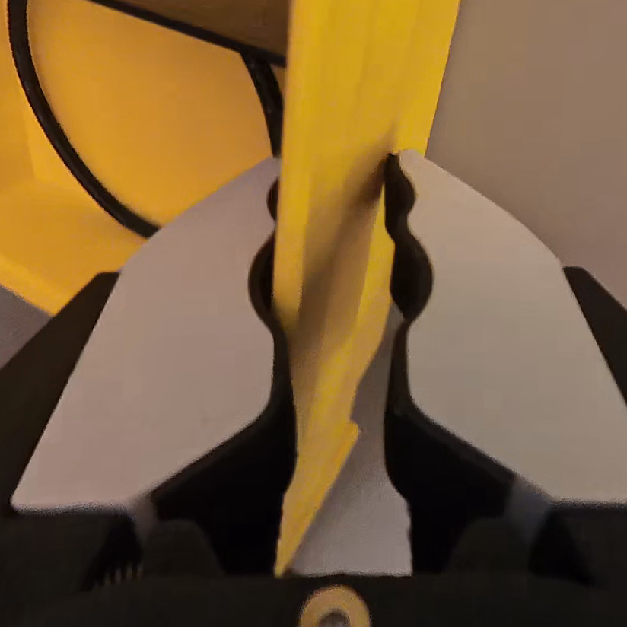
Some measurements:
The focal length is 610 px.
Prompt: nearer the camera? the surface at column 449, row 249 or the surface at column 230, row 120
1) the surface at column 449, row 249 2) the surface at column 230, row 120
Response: 1

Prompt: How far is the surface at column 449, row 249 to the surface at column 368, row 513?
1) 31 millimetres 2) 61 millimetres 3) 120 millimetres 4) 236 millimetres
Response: 4

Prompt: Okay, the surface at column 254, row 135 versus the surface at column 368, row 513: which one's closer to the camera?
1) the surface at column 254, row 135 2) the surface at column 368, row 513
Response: 1

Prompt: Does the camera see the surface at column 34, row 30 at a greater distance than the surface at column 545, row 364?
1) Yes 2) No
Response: 1

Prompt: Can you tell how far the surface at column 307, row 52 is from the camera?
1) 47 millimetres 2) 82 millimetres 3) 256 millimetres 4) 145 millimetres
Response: 2

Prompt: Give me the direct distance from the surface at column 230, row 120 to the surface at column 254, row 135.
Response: 10 millimetres.

